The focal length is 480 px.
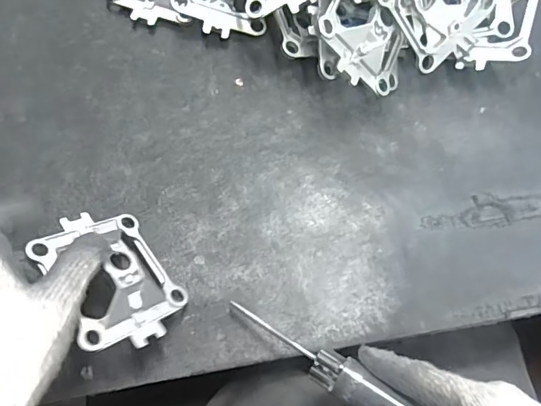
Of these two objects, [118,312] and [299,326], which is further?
[299,326]

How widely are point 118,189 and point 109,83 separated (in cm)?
11.4

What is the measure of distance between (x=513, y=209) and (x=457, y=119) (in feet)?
0.337

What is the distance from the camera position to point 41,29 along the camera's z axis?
495mm

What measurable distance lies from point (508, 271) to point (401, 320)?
109 millimetres

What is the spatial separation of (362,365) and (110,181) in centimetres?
27.9

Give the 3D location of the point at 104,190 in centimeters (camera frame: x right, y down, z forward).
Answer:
(-15.6, -1.1, 44.8)

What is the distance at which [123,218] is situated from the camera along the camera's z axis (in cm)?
43.0

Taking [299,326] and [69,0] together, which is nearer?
[299,326]

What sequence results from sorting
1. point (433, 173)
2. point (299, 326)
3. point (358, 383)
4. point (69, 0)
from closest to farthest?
point (358, 383), point (299, 326), point (433, 173), point (69, 0)

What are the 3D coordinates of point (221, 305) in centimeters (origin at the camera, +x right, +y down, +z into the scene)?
(-4.3, 9.0, 41.9)

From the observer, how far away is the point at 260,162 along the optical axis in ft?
1.511

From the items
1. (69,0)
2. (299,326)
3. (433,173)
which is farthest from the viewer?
(69,0)

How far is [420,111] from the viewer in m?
0.478

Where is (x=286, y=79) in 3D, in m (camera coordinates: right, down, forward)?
(0.016, -0.127, 0.490)

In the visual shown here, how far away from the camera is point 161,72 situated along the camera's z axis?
1.594 feet

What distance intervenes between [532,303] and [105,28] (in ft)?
1.621

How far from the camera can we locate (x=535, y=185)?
45.5 centimetres

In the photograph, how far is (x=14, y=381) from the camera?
0.290m

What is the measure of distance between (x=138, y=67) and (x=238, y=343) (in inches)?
11.47

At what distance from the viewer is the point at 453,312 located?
0.419 metres

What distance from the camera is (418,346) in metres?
0.470

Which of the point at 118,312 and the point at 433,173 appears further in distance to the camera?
the point at 433,173
